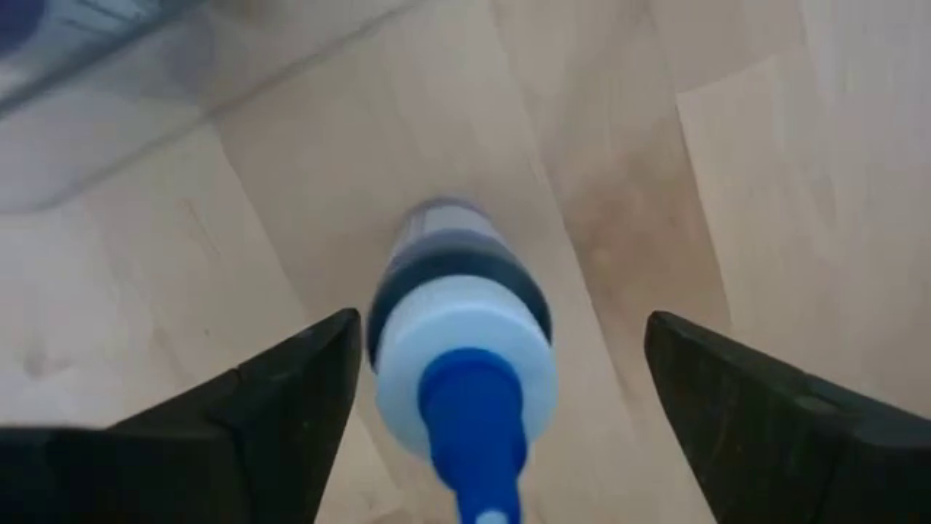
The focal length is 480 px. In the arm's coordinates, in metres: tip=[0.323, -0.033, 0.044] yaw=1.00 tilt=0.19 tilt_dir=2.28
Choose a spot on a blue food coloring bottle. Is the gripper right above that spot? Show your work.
Blue food coloring bottle: at (464, 363)
Spot straight below the gripper: (511, 343)
Offset right in the image ≈ -0.012 m
Offset up in the image ≈ 0.010 m (measured in the arm's xy plane; from this camera angle, the point appears below the landing spot)
Image right, in the arm's axes = (cos(yaw), sin(yaw)) = (cos(1.00), sin(1.00)) = (0.540, 0.841)
Image up, in the arm's axes = (-sin(yaw), cos(yaw)) = (-0.841, 0.540)
Move = offset right × image right + offset up × image up = -0.012 × (0.540, 0.841) + 0.010 × (-0.841, 0.540) = (-0.015, -0.005) m
Goal = tip + move = (0.323, -0.033) + (-0.015, -0.005) = (0.308, -0.038) m
Length of the move = √((-0.015)² + (-0.005)²) = 0.016 m
Lined up (within 0.02 m)? 0.016 < 0.02, so yes
